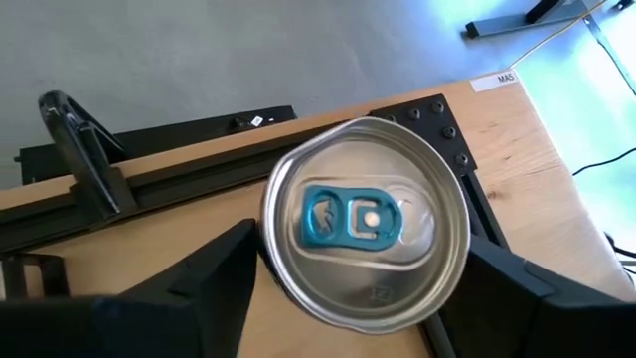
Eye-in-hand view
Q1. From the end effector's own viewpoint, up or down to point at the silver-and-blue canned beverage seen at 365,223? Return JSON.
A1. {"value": "up"}

